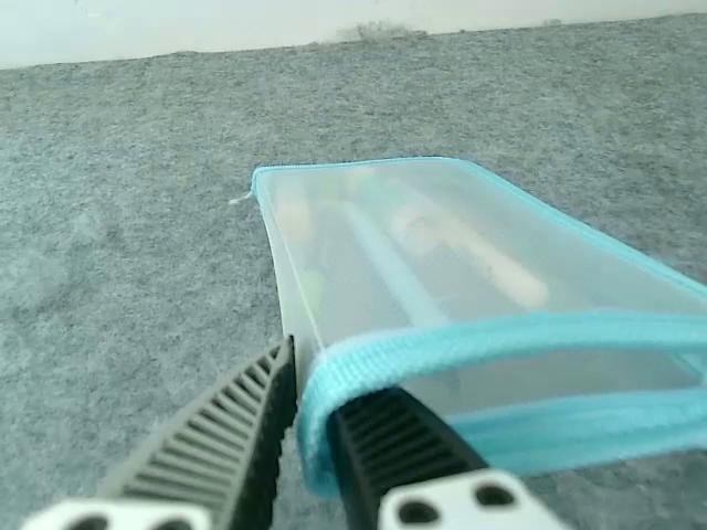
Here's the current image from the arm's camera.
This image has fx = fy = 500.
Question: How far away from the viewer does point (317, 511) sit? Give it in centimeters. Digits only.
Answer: 18.3

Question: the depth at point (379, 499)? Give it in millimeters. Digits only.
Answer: 78

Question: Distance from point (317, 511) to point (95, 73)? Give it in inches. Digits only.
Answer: 14.8

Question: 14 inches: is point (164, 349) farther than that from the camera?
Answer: no

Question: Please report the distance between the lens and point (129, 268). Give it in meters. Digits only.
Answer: 0.264

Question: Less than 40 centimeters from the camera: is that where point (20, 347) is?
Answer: yes

